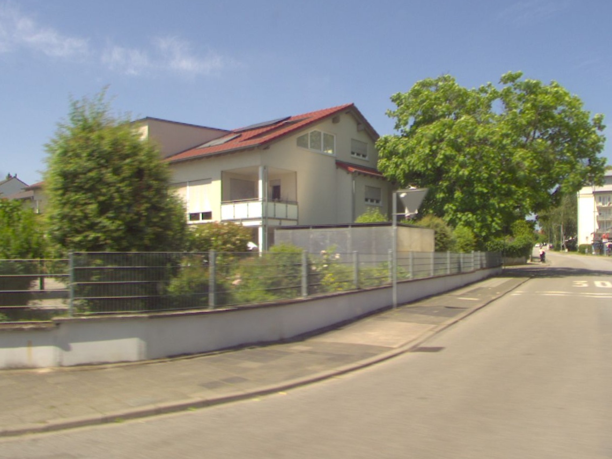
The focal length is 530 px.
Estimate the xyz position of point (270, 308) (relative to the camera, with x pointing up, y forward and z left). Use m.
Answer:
(-1.30, 8.94, 0.61)

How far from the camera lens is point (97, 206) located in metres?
7.44

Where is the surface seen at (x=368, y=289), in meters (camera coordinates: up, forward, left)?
(-1.42, 12.96, -1.55)

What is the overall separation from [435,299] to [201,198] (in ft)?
54.1

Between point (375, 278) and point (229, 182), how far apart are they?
1647cm

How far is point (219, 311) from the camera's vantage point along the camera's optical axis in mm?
8006

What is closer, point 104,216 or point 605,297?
point 104,216

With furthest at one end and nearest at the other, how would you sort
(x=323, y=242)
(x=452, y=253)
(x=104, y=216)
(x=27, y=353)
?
(x=452, y=253) > (x=323, y=242) > (x=104, y=216) > (x=27, y=353)

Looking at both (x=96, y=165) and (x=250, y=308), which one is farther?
(x=250, y=308)

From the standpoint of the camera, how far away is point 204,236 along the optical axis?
11893 millimetres

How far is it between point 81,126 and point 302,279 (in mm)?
5680

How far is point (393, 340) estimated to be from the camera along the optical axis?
9387 millimetres

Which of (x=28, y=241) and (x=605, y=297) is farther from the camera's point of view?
(x=605, y=297)

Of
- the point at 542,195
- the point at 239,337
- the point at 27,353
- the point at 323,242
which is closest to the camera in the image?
the point at 27,353

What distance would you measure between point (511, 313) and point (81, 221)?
33.5 feet

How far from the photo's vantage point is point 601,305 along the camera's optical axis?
46.1 feet

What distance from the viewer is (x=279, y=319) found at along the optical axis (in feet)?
29.9

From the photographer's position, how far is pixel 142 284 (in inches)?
318

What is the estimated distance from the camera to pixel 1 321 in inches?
303

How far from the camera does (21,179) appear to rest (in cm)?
6734

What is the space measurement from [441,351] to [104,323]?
5117 millimetres

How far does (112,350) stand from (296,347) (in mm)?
2912

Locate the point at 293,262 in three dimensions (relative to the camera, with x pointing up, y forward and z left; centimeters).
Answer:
(-72, 1186, 27)
